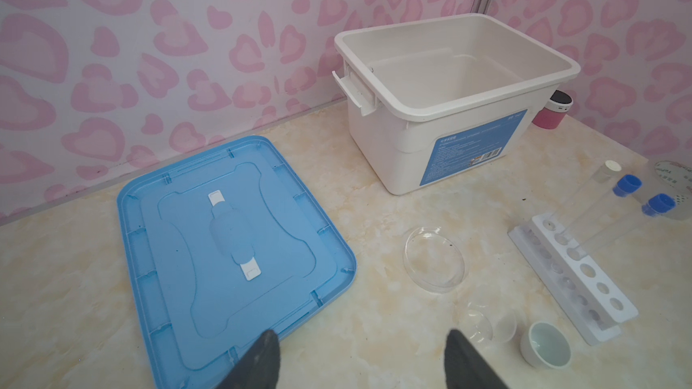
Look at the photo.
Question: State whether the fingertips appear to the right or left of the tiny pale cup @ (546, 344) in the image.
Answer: left

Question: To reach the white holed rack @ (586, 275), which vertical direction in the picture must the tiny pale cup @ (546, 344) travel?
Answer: up

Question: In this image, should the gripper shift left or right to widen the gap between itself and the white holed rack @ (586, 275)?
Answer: left

